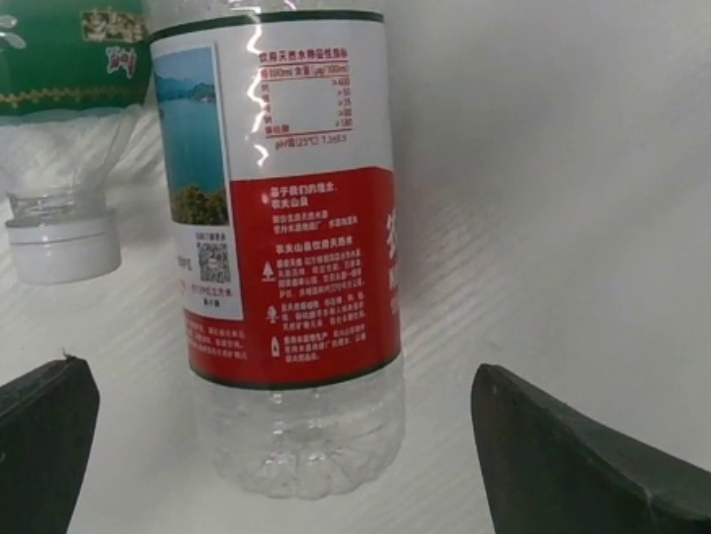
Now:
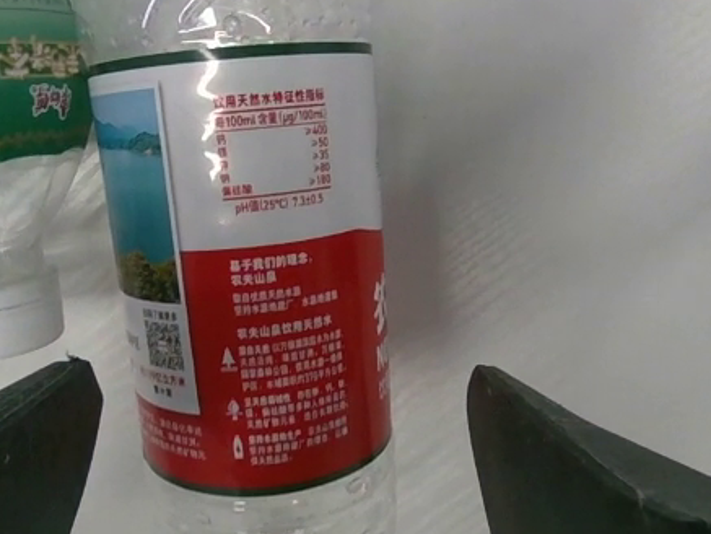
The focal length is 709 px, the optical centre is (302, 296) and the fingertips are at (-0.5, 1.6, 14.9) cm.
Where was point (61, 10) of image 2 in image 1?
out of view
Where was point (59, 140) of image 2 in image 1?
[125, 96]
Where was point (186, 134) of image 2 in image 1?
[236, 84]
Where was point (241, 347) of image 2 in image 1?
[279, 260]
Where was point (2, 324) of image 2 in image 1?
[70, 253]
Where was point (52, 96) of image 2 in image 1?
[122, 58]
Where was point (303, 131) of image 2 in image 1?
[330, 82]
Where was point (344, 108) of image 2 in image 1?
[362, 65]
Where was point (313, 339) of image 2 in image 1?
[338, 255]
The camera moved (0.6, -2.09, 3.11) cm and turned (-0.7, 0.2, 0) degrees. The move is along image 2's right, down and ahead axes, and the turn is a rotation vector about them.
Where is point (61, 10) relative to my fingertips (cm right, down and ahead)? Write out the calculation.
In image 1: out of view, so can't triangulate
Depth by eye: about 14.5 cm
Right of the camera = (x - centre x) * depth / focal length = (61 - 302) * 14.5 / 709 = -4.9 cm
Down from the camera = (y - centre y) * depth / focal length = (10 - 296) * 14.5 / 709 = -5.8 cm
From the fingertips = (right, down, depth) - fingertips = (-4.9, -5.8, 14.5) - (-0.5, 1.6, 14.9) = (-4.4, -7.4, -0.4) cm
Between the fingers? no
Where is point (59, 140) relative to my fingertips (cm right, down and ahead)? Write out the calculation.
In image 1: (125, 96)
Lens distortion: small
With the camera's turn undone = (125, 96) rotated by (0.7, -0.2, 0) degrees = (122, 86)
Shift in x = 122 - 59 = 63 px
Pixels from centre = 122 - 302 = -180 px
Depth = (focal length * move right - pixels from centre * move ahead) / shift = (709 * 0.6 - (-180) * 3.11) / 63 = (425.4 - (-559.8)) / 63 = 985.2 / 63 = 15.6 cm
Right of the camera = (x - centre x) * depth / focal length = (59 - 302) * 15.6 / 709 = -5.3 cm
Down from the camera = (y - centre y) * depth / focal length = (140 - 296) * 15.6 / 709 = -3.4 cm
From the fingertips = (right, down, depth) - fingertips = (-5.3, -3.4, 15.6) - (-0.5, 1.6, 14.9) = (-4.8, -5.0, 0.7) cm
Between the fingers? no
